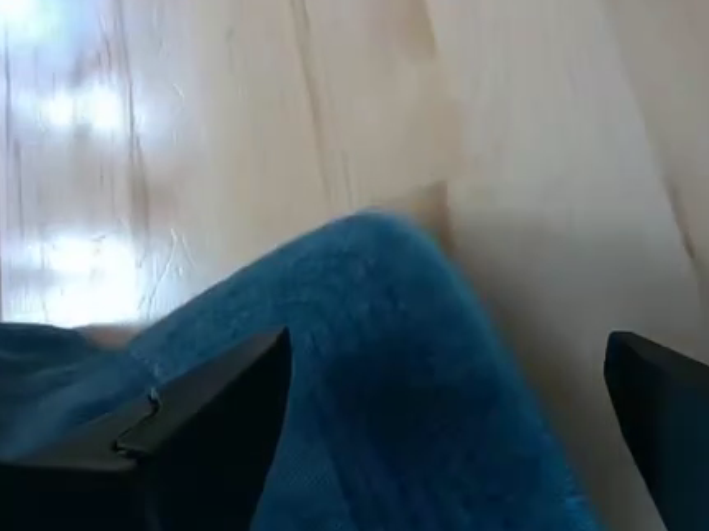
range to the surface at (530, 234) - 0.133 meters
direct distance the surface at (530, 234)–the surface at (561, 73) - 0.043 meters
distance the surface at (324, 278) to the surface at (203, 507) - 0.081 meters
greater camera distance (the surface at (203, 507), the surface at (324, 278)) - the surface at (324, 278)
